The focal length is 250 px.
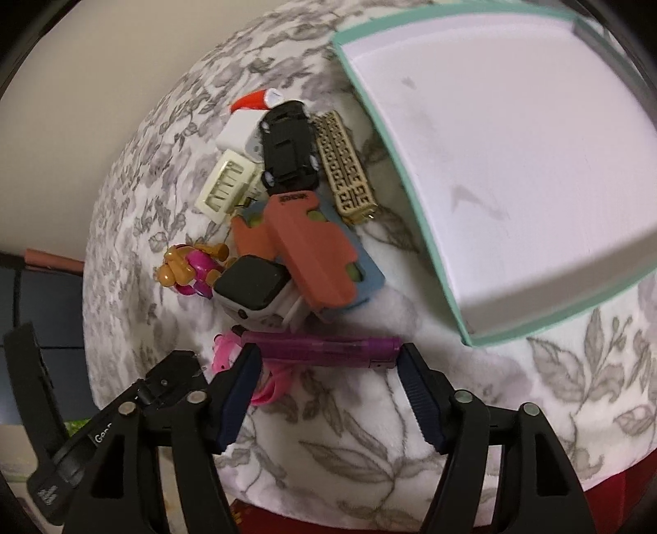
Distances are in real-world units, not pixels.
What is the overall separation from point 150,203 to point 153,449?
32.6 cm

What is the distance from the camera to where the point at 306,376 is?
0.472 ft

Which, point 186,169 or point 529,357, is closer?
point 529,357

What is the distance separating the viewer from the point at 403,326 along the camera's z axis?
124 millimetres

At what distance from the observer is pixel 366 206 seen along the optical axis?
0.406ft

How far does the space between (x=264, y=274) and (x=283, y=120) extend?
105 millimetres

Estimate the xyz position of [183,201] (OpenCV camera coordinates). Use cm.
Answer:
(-15.2, -8.6, 22.6)

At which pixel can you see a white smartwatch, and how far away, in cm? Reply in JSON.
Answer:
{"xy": [250, 287], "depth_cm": 12.0}

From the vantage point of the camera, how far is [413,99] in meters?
0.13

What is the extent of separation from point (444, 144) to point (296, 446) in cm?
20.8

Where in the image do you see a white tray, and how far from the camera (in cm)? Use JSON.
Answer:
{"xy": [492, 143], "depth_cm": 10.4}

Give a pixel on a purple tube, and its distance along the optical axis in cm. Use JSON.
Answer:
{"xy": [324, 349], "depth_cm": 11.3}

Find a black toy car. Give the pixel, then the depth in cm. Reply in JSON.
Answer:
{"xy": [287, 143], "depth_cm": 13.7}

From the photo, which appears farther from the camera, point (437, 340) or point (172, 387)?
point (172, 387)

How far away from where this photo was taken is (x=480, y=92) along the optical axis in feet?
0.35

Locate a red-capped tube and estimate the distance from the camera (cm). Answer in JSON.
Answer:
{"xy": [250, 100], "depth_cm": 16.5}

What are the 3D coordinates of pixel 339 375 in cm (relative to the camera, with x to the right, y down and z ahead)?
(0.7, 5.2, 13.5)

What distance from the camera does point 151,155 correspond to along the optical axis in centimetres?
30.3

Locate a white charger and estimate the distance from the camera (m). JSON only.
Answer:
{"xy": [236, 131], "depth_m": 0.162}

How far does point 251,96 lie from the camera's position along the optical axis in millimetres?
164

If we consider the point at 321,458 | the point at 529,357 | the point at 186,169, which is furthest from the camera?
the point at 186,169

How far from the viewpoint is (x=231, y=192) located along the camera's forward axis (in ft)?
0.52

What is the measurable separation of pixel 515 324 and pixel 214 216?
0.20 m
